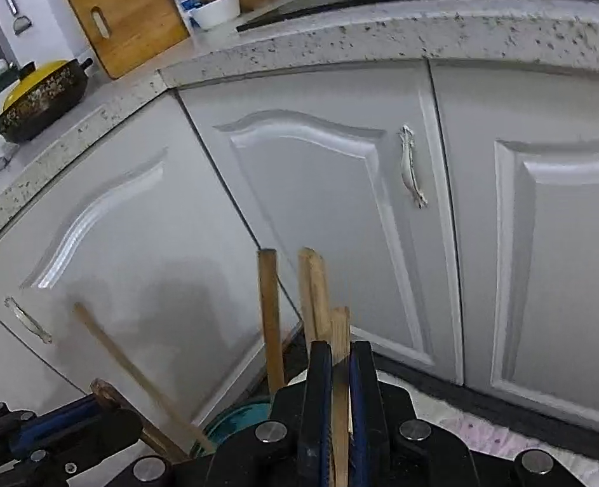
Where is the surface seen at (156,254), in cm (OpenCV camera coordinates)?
(-25.3, 1.8, 66.0)

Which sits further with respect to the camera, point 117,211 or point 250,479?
point 117,211

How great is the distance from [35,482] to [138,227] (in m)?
0.567

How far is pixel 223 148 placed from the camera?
0.644 m

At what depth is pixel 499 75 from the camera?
279mm

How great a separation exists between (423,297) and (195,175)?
17.47 inches

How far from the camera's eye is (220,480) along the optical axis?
6.3cm

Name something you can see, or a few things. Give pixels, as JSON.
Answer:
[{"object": "wooden chopstick", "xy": [341, 414]}]

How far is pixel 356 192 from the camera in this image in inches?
20.32

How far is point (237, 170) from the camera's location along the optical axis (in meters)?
0.668

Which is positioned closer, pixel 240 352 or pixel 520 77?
pixel 520 77

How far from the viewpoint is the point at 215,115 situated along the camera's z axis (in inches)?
23.11

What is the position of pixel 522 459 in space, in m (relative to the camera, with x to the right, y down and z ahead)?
(0.045, 0.044, 0.061)

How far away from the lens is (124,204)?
592 mm

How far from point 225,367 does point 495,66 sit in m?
0.786

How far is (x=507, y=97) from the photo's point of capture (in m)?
0.288

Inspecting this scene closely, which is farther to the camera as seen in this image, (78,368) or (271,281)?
(78,368)

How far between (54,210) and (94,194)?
7.1cm
